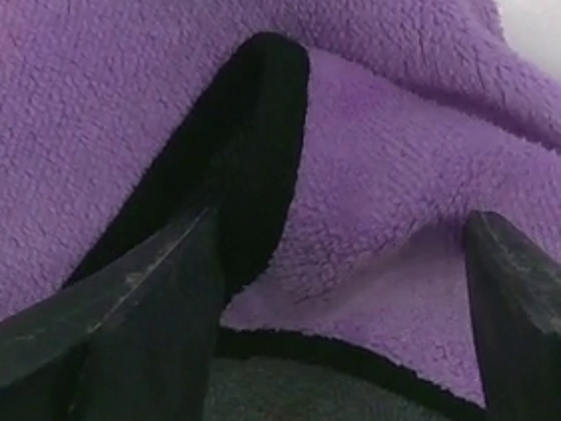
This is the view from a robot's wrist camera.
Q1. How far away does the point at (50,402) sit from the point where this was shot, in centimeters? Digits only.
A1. 7.6

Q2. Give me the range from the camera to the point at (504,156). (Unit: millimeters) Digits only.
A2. 161

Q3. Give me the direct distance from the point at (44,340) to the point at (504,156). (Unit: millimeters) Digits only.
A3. 105

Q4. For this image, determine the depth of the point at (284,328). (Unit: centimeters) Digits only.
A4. 18.4

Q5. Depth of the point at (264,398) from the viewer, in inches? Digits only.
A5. 7.6

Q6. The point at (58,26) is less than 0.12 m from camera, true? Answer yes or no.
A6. no

